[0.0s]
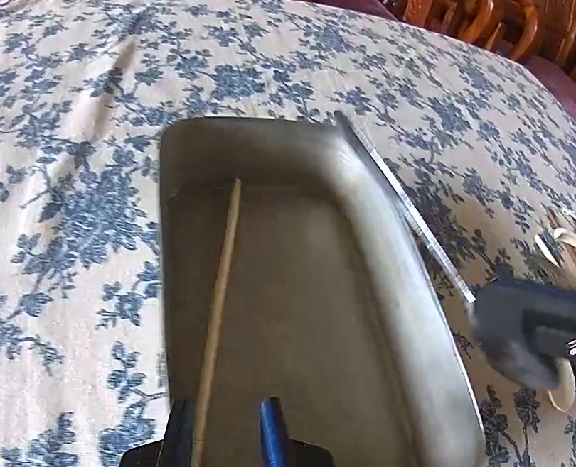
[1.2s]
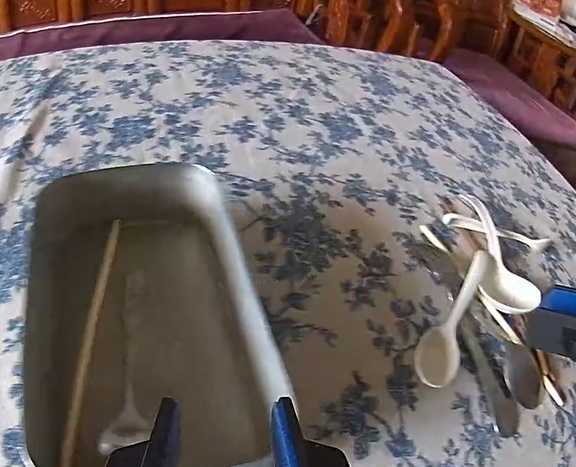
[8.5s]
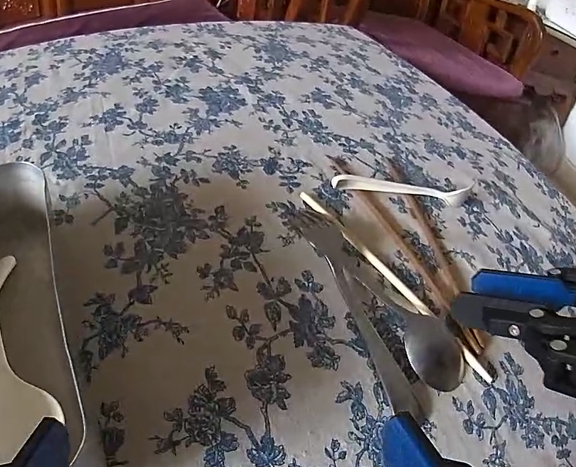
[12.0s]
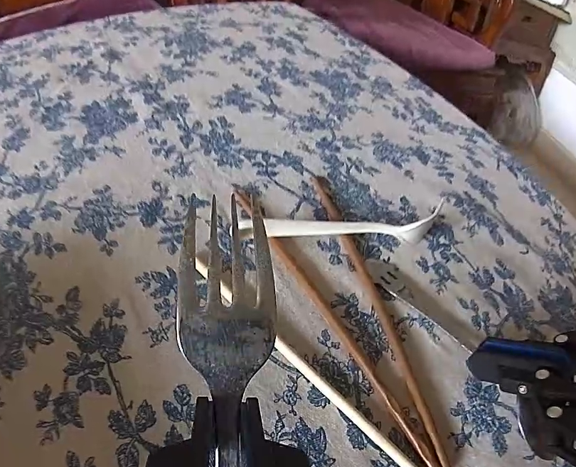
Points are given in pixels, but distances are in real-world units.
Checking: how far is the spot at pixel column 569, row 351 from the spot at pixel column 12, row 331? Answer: 29.0 centimeters
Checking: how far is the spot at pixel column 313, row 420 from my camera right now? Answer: 18.7 centimeters
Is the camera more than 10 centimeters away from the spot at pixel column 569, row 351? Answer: yes
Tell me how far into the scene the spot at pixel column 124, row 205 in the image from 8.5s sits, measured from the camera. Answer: 30.5 centimeters
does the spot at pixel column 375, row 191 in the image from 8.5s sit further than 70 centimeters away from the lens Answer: no
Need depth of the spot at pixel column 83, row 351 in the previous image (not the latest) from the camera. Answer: 21.4 centimeters
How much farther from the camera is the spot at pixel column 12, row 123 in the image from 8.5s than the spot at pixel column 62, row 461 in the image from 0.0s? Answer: 21.9 centimeters
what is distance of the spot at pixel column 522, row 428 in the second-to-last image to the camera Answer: 22.9 centimeters
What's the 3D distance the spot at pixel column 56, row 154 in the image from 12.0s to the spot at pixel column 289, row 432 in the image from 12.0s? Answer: 25.6 centimeters
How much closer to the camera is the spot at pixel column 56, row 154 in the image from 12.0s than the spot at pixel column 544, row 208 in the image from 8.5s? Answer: 13.7 centimeters
